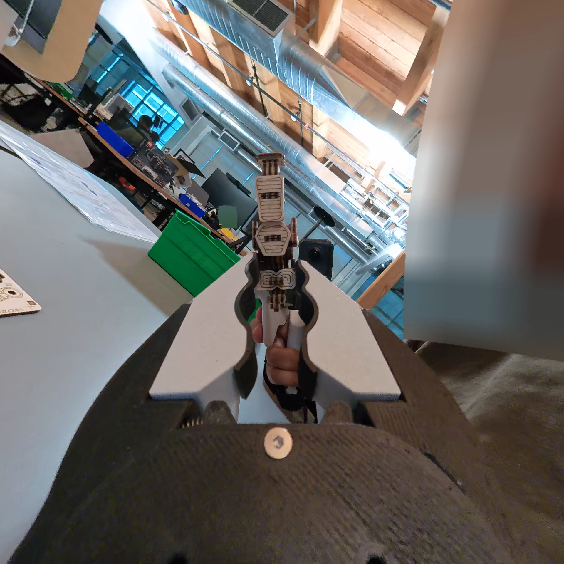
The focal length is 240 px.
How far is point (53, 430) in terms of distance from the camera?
12.6 cm

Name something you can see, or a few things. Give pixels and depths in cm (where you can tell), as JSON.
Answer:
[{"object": "green bin", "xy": [189, 253], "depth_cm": 44.1}, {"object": "small layered wooden model", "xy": [271, 241], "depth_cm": 12.9}, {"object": "grey table", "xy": [76, 290], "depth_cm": 22.6}, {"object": "paper sheet", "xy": [76, 189]}]

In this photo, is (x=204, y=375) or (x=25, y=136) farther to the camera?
(x=25, y=136)

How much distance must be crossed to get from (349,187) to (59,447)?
522.0 cm

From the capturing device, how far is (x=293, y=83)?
2750mm

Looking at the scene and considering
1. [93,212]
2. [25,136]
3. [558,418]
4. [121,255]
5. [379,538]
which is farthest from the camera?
[25,136]

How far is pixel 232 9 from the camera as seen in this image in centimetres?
247.6

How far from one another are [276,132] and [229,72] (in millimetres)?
1574

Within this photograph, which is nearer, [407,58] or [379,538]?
[379,538]

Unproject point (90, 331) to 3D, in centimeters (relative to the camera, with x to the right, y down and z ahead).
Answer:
(-16.1, 4.2, 19.9)

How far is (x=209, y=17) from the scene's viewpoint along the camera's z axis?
9.474 ft

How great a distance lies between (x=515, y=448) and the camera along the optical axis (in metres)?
0.15

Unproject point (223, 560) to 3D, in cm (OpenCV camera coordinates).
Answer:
(-0.9, 4.3, 3.7)

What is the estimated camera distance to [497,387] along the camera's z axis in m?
0.19

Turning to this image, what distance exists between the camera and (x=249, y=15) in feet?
7.97

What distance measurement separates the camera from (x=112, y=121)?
2.94 meters

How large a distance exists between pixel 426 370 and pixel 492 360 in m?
0.21

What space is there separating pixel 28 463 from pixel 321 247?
28.7 centimetres
